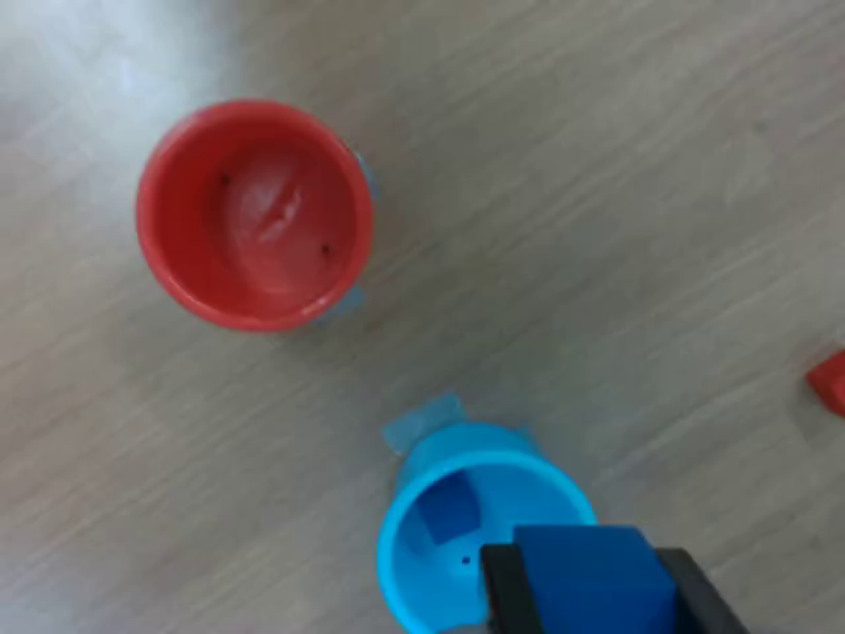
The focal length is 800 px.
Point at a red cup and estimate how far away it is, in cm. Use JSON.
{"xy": [256, 204], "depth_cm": 39.7}
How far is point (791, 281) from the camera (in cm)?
42.3
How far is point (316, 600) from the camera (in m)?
0.437
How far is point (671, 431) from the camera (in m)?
0.432
